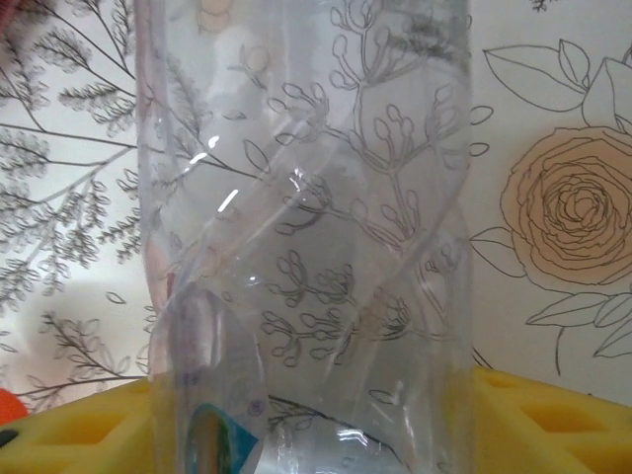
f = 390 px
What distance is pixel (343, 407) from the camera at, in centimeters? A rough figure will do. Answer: 10 cm or so.
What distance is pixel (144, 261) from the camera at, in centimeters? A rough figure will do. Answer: 11 cm or so.
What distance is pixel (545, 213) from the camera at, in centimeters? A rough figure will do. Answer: 9 cm or so.
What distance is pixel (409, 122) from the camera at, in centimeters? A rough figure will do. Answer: 10 cm or so.
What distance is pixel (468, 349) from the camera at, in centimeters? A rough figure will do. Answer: 10 cm or so.
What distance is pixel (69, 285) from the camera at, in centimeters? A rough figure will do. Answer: 11 cm or so.
